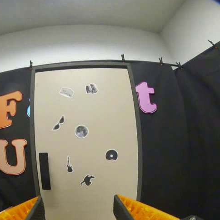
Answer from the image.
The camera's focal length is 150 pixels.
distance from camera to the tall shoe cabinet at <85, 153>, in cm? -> The camera is 46.4 centimeters from the tall shoe cabinet at <85, 153>.
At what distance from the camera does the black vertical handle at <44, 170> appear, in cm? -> Its depth is about 40.8 centimeters.
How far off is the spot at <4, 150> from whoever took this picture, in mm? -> The camera is 827 millimeters from the spot at <4, 150>.
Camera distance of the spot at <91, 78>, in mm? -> Somewhere near 537 millimeters.
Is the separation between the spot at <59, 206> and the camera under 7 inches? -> No.
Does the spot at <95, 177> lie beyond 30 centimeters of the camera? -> Yes.
